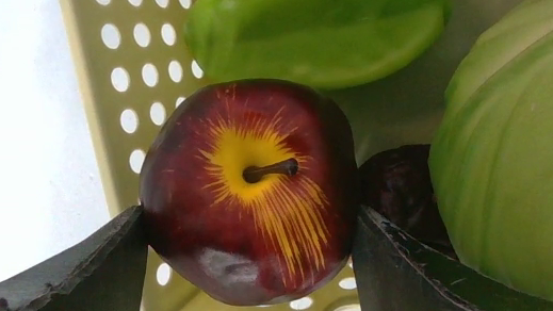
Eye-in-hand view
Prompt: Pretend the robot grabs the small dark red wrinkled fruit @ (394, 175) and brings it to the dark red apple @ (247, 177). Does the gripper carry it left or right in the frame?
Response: left

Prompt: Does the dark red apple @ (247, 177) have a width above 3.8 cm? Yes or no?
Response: yes

